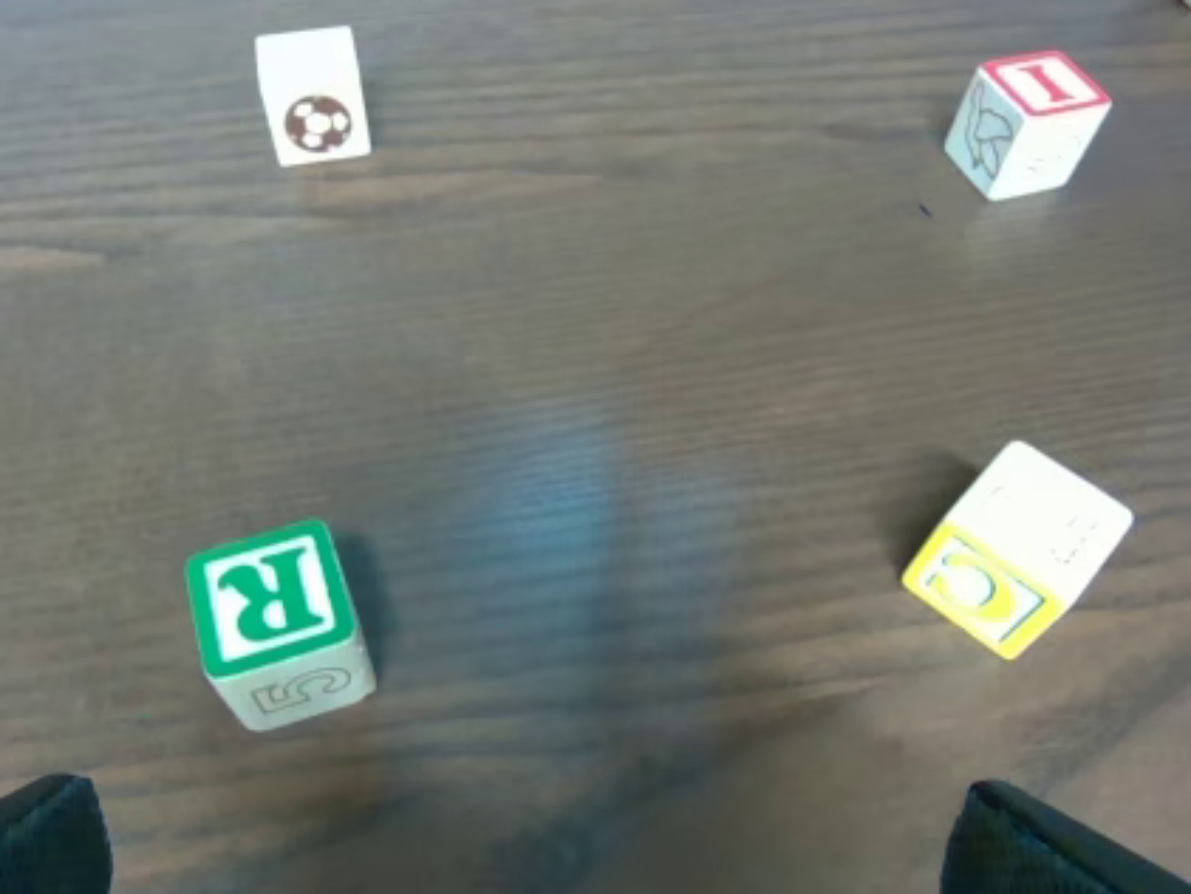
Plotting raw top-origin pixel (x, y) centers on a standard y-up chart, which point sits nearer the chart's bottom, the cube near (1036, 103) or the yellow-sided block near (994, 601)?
the cube
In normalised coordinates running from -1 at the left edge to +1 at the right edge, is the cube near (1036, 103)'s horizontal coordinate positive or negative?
positive
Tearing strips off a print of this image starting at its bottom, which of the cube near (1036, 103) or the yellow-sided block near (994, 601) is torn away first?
the yellow-sided block
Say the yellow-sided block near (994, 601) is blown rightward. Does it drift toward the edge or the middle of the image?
the edge
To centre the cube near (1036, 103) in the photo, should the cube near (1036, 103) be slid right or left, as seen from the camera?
left
